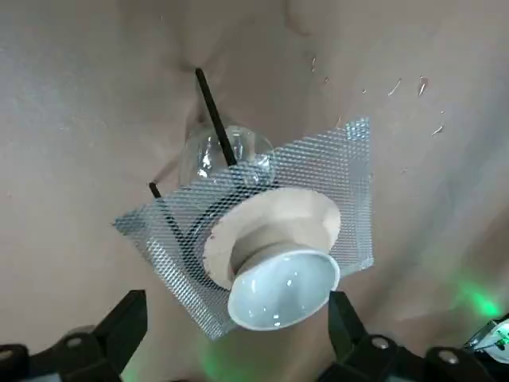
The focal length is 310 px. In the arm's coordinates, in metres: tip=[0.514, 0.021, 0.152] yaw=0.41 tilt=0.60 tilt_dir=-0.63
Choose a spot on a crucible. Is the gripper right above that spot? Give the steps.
Crucible: at (278, 290)
Going straight down, the gripper lands at: (237, 289)
Error right in the picture ≈ 0.023 m
Error up in the picture ≈ -0.011 m
Picture right, in the arm's axes = (cos(yaw), sin(yaw)) = (cos(0.41), sin(0.41)) = (0.917, 0.399)
Picture up, in the arm's axes = (-sin(yaw), cos(yaw)) = (-0.399, 0.917)
Move = error right * picture right + error up * picture up = 0.023 * (0.917, 0.399) + (-0.011) * (-0.399, 0.917) = (0.025, -0.001) m
Goal = tip + move = (0.514, 0.021) + (0.025, -0.001) = (0.539, 0.020) m
Length of the move = sqrt(0.025^2 + (-0.001)^2) = 0.025 m
Lined up (within 0.02 m)? 0.025 >= 0.02, so no
